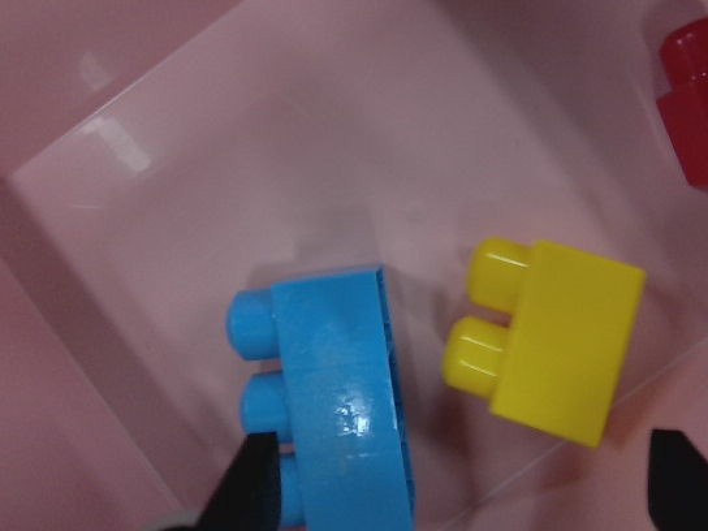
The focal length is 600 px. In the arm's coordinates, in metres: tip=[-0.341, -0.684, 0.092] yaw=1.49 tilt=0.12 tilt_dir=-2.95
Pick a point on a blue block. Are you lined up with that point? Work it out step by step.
Blue block: at (331, 401)
Spot straight below the gripper: (460, 383)
Error right in the picture ~ -0.045 m
Error up in the picture ~ -0.005 m
Picture right, in the arm's axes = (cos(yaw), sin(yaw)) = (cos(1.49), sin(1.49)) = (0.081, 0.997)
Picture up, in the arm's axes = (-sin(yaw), cos(yaw)) = (-0.997, 0.081)
Move = error right * picture right + error up * picture up = -0.045 * (0.081, 0.997) + (-0.005) * (-0.997, 0.081) = (0.001, -0.045) m
New position = tip + move = (-0.341, -0.684) + (0.001, -0.045) = (-0.340, -0.729) m
Length of the move = sqrt(0.001**2 + (-0.045)**2) = 0.045 m
Lined up (within 0.02 m)? 0.045 >= 0.02, so no
